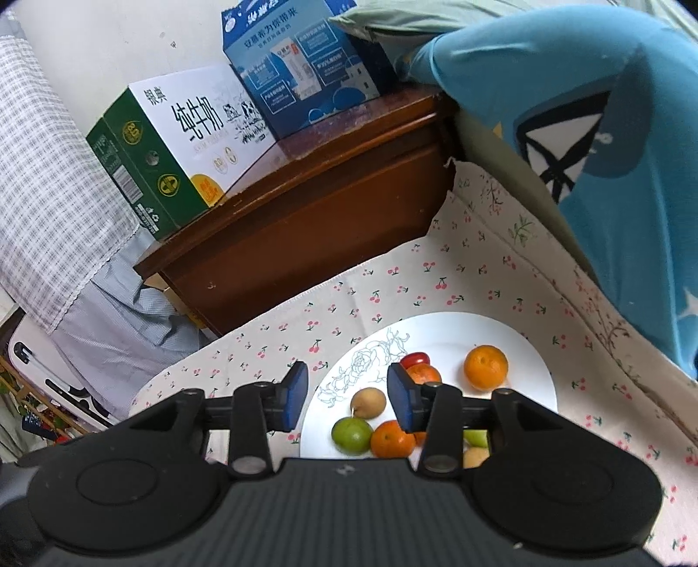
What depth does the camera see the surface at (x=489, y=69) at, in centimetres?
Its depth is about 16.9 centimetres.
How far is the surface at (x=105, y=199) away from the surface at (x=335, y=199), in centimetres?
58.5 centimetres
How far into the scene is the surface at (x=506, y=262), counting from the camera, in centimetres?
That's 27.2 centimetres.
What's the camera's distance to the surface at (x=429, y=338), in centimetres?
Its depth is about 27.9 centimetres.
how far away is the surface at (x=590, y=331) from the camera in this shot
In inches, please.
The depth is 6.9 inches.
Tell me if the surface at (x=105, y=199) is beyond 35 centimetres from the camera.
yes
